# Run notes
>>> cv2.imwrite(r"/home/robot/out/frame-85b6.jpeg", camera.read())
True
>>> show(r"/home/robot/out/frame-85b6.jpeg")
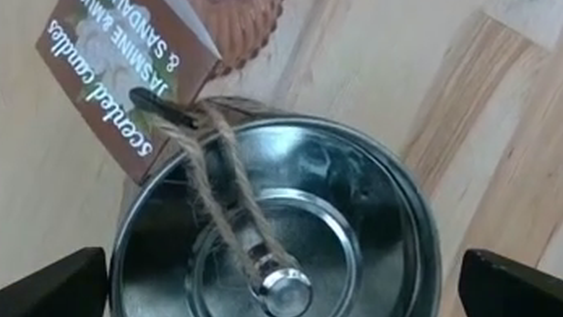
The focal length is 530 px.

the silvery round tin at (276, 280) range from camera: 9.7 centimetres
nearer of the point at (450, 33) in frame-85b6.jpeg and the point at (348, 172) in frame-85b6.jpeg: the point at (348, 172) in frame-85b6.jpeg
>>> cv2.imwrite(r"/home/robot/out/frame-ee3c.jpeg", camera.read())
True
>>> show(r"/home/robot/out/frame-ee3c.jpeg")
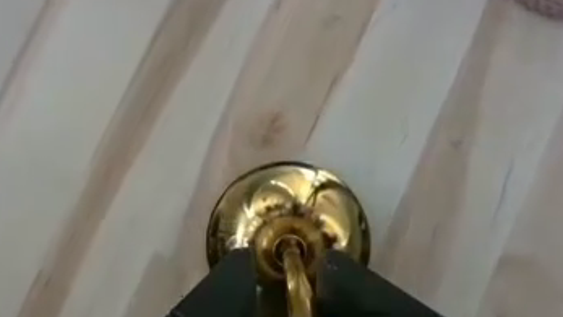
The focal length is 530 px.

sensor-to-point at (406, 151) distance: 23.0 centimetres
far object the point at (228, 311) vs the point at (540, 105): the point at (540, 105)
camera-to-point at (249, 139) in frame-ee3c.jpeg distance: 23.0 centimetres
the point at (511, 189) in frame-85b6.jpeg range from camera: 22.8 centimetres
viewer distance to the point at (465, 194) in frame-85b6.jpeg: 22.2 centimetres
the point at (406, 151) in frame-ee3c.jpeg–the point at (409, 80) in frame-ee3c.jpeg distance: 3.1 centimetres
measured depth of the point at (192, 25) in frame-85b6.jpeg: 9.7 centimetres
